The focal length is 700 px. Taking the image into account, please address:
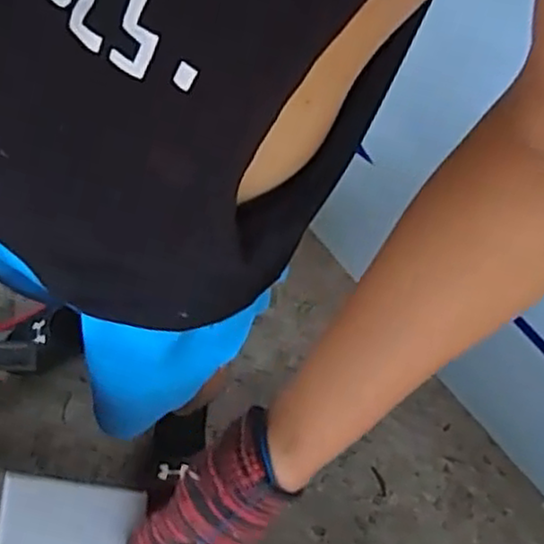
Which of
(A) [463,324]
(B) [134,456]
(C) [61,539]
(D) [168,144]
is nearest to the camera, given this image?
(D) [168,144]

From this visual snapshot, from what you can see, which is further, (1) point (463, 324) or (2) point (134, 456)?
(2) point (134, 456)

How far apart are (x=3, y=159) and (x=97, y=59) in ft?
0.411

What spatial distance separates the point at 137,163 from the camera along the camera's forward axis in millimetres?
334

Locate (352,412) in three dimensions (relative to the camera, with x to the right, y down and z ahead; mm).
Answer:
(46, 83, 410)

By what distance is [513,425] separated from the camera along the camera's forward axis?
138.6cm

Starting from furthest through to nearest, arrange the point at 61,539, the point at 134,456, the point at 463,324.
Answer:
the point at 134,456 → the point at 61,539 → the point at 463,324

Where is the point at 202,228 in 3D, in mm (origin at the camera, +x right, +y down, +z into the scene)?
(-36, -21, 353)

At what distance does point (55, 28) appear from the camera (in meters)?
0.285

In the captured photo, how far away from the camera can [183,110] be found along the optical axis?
0.293 m

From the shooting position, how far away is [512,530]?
1355mm

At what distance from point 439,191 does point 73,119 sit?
20.3 cm

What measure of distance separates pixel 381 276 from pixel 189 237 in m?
0.126

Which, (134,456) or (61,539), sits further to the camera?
(134,456)

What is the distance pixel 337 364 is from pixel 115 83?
215 millimetres

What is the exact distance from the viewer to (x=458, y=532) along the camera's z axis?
1.324m

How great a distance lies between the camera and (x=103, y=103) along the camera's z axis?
1.016ft

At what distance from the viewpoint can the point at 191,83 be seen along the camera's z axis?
0.280 meters

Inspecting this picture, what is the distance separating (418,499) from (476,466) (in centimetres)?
13.9

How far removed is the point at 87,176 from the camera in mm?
357

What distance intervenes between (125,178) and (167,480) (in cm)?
101.6

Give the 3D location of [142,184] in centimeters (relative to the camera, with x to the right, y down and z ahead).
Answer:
(-6.4, -4.2, 34.5)
